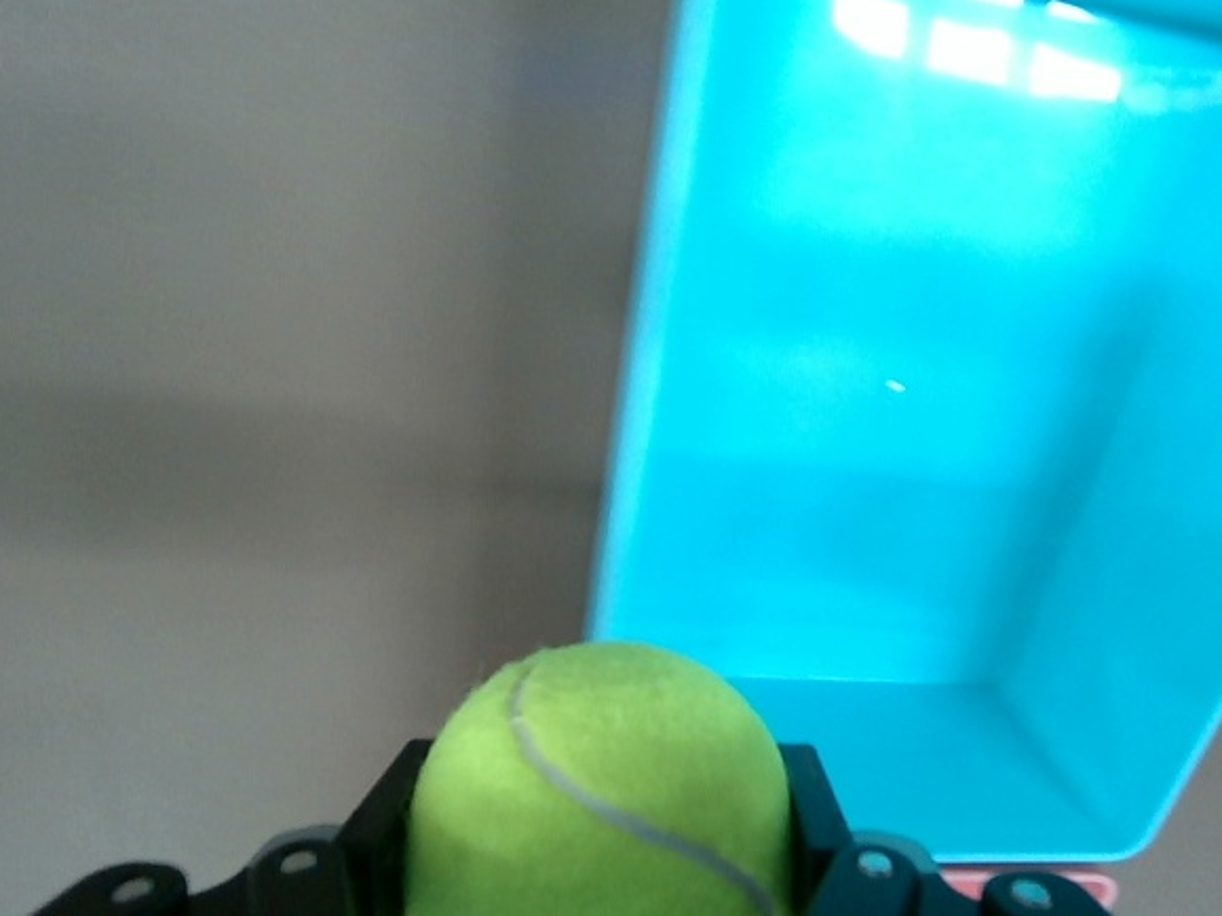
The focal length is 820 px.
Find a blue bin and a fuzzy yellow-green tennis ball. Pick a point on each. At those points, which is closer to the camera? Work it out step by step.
Blue bin: pixel (976, 469), depth ≈ 36.4 cm
Fuzzy yellow-green tennis ball: pixel (596, 836), depth ≈ 11.9 cm
Compare the depths: 11.9 < 36.4
Answer: fuzzy yellow-green tennis ball
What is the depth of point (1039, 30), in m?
0.286
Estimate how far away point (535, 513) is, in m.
0.340
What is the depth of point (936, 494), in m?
0.367
